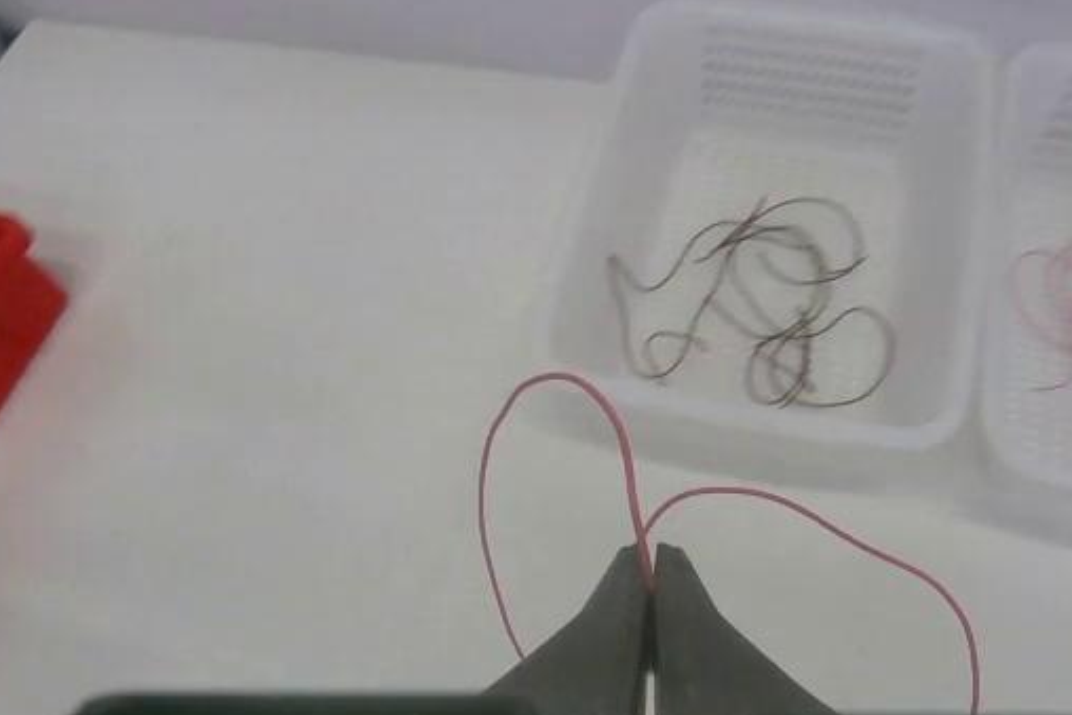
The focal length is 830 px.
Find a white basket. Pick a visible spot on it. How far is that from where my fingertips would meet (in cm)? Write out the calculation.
Where the fingertips would meet: at (644, 568), depth ≈ 14.9 cm
White basket: at (745, 102), depth ≈ 67.6 cm
Forward = object depth - fingertip depth = 67.6 - 14.9 = 52.7 cm
Right of the fingertips ≈ 7.8 cm
Down from the fingertips ≈ -32.2 cm
Straight-line distance = sqrt(forward^2 + right^2 + down^2) = sqrt(52.7^2 + 7.8^2 + (-32.2)^2) = 62.2 cm
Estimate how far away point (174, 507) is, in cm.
58.1
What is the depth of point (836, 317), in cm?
61.6
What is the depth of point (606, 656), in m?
0.092
